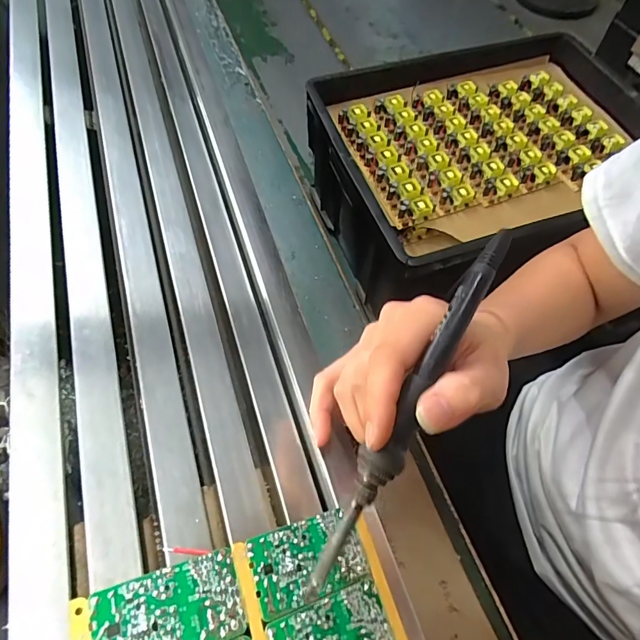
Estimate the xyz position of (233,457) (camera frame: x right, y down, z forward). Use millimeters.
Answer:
(-53, 85, 265)

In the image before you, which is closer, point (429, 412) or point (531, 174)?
point (429, 412)

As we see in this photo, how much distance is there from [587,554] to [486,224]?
444 mm

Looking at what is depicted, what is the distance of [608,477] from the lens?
373mm

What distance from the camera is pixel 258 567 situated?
0.215 meters

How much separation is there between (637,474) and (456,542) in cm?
18.8

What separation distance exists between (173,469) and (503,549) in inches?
16.75

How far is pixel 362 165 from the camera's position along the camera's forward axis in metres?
0.702

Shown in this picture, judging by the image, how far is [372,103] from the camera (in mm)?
738

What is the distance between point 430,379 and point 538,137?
69.8cm

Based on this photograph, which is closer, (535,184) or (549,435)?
(549,435)

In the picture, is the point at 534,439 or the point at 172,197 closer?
the point at 172,197

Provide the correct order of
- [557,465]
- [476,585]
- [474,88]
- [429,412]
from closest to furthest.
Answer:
[429,412], [476,585], [557,465], [474,88]

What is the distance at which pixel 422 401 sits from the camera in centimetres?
20.1

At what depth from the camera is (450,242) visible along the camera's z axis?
66.5cm

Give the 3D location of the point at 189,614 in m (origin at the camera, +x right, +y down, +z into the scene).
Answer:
(-0.059, 0.133, 0.194)

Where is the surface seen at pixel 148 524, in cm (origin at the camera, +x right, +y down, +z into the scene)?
(-9.7, 11.6, 24.4)

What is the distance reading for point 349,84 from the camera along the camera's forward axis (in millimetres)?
767

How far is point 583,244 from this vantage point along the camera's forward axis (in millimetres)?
420

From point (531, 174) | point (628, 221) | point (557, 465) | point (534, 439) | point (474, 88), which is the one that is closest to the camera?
point (628, 221)

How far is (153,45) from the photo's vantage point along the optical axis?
1.596 feet

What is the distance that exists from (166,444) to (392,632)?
159 millimetres

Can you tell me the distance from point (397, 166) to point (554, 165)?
0.260 m
